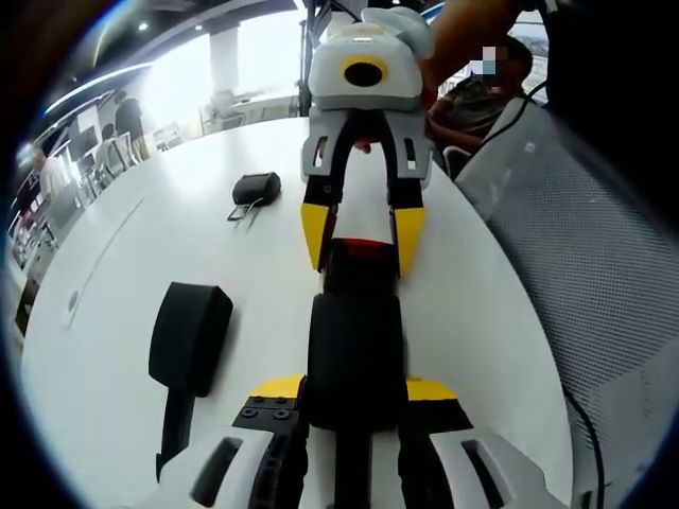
The point at (392, 84) — depth? Give it in inches.
That's 4.3 in.
Tell me which of the point at (419, 164) and the point at (454, 162) sits nearer to the lens.
Pretty sure it's the point at (419, 164).
how far between the point at (419, 164) and the point at (483, 263)
Give it in inches.
Best guess: 4.5 in.
farther from camera: the point at (186, 390) than the point at (483, 263)? Answer yes or no.
No
Give the depth of the point at (226, 108) relative to the camera. Give it in inches.
Roughly 56.5 in from the viewpoint.
Distance of the point at (483, 409) from the lens? Give it in inches.
I'd estimate 4.3 in.
Q: distance between the point at (483, 409) and the point at (226, 108)? Give it in inches.
95.4 in
